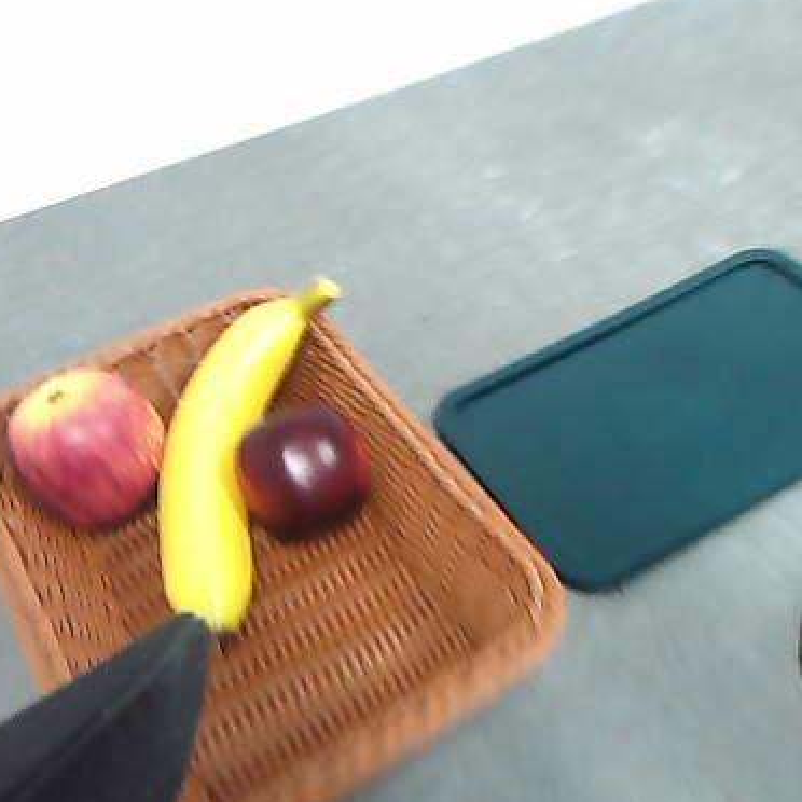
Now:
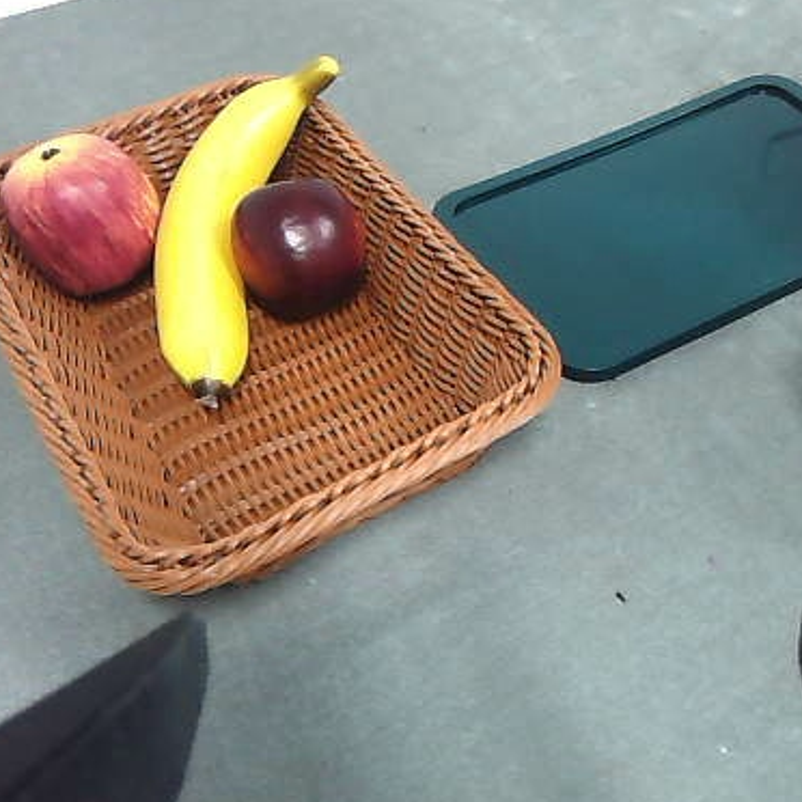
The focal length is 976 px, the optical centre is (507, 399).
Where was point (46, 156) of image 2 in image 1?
[52, 399]
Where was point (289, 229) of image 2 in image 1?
[291, 458]
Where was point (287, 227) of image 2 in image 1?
[288, 456]
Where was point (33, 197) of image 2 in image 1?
[39, 442]
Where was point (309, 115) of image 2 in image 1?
[310, 331]
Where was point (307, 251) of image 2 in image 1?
[308, 477]
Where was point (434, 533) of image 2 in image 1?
[443, 777]
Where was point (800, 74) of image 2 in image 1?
[793, 244]
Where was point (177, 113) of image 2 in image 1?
[181, 333]
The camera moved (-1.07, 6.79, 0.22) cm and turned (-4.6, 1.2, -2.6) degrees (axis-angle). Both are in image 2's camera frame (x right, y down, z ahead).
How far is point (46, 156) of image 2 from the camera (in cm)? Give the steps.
Same point in image 1: (52, 399)
Lens distortion: small
With the camera's turn undone = (52, 399) rotated by (4.6, -1.2, 2.6) degrees = (27, 299)
Disparity in y = 299 - 156 = 143 px
Pixels from centre = 299 - 399 = -100 px
Depth = (focal length * move down - pixels from centre * move ahead) / disparity = (976 * 6.79 - (-100) * 0.22) / 143 = (6627.04 - (-22)) / 143 = 6649.04 / 143 = 46.5 cm
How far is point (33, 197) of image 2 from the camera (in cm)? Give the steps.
Same point in image 1: (39, 442)
Lens distortion: small
With the camera's turn undone = (39, 442) rotated by (4.6, -1.2, 2.6) degrees = (14, 342)
Disparity in y = 342 - 197 = 145 px
Pixels from centre = 342 - 399 = -57 px
Depth = (focal length * move down - pixels from centre * move ahead) / disparity = (976 * 6.79 - (-57) * 0.22) / 145 = (6627.04 - (-12.54)) / 145 = 6639.58 / 145 = 45.8 cm
